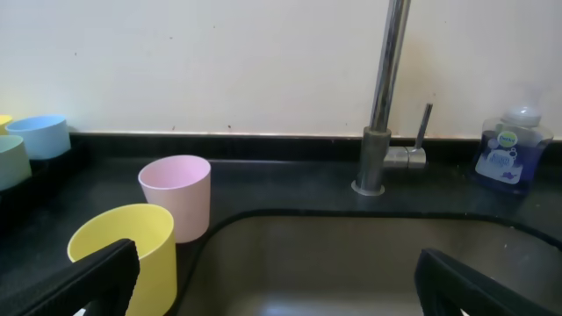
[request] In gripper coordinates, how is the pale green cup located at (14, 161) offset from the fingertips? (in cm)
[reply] Move 34.9 cm to the left, 10.2 cm down and 24.6 cm forward.
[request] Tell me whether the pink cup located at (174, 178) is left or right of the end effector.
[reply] Going by the photo, left.
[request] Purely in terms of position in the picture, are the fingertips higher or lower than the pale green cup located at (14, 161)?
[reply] The fingertips are lower in the picture.
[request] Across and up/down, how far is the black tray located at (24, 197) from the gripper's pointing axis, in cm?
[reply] The alignment correction needed for the black tray located at (24, 197) in the gripper frame is 34.1 cm to the left and 14.7 cm down.
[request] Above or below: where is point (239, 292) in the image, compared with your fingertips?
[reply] Point (239, 292) appears below the fingertips in the image.
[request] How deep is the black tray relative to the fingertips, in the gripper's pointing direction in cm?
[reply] That'd be 22.9 cm.
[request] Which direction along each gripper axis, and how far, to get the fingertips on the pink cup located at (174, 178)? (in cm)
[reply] The TCP reaches the pink cup located at (174, 178) after a tool-frame translation of 13.4 cm to the left, 11.3 cm down and 22.5 cm forward.
